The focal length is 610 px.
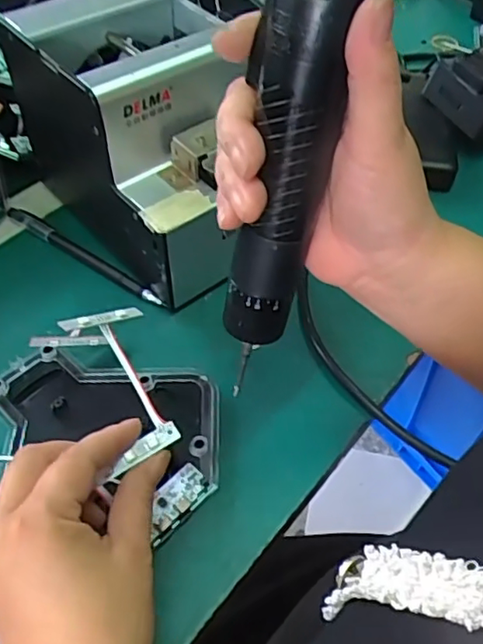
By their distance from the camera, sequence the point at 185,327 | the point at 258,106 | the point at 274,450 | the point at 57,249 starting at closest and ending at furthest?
the point at 258,106, the point at 274,450, the point at 185,327, the point at 57,249

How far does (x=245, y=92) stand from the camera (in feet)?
0.861

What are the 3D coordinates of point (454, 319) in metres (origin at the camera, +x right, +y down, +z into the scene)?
(0.104, -0.001, 0.292)

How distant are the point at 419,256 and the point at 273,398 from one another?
16.2 cm

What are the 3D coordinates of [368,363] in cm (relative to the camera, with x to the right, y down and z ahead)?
(8.6, 2.8, 41.0)

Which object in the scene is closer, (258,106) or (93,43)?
(258,106)

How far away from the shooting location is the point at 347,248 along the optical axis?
27.9 cm

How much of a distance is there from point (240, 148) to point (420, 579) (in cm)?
17.6

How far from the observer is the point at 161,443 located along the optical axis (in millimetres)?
321

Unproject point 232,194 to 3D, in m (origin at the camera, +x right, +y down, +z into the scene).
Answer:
(-0.004, -0.055, 0.263)

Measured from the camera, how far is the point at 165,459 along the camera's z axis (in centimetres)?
32.0

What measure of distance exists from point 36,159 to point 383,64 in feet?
1.244

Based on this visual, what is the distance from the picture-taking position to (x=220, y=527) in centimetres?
34.6

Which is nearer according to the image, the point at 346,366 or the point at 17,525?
the point at 17,525

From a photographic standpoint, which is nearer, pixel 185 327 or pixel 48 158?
pixel 185 327

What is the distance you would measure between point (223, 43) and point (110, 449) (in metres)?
0.195

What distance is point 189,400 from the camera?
38.3 cm

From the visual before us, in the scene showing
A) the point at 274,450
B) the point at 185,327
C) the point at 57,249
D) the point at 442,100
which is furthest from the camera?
the point at 442,100

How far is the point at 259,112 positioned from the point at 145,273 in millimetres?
209

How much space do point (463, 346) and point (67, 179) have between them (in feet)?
1.130

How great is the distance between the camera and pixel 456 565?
7.58 inches

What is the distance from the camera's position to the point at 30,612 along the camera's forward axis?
9.59 inches

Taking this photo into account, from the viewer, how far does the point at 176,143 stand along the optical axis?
0.402 m
